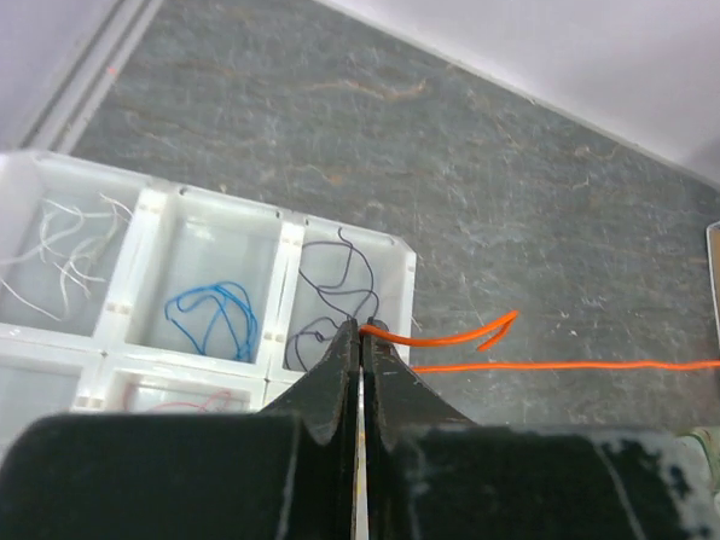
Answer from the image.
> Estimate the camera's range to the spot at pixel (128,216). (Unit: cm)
Roughly 46.8 cm
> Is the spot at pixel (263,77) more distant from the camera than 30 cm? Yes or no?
Yes
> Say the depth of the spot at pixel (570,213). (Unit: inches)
Roughly 25.9 in
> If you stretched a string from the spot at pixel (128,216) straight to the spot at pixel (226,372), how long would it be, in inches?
Roughly 8.1 in
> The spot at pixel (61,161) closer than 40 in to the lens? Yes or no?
Yes
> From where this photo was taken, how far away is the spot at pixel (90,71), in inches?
Roughly 20.3 in
